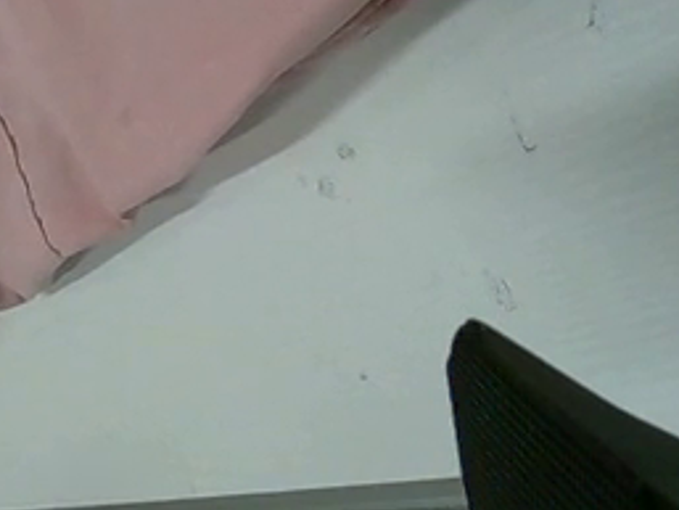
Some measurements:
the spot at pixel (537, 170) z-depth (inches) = 9
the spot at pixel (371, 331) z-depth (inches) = 12
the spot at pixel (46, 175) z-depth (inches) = 12
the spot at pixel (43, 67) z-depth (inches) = 11
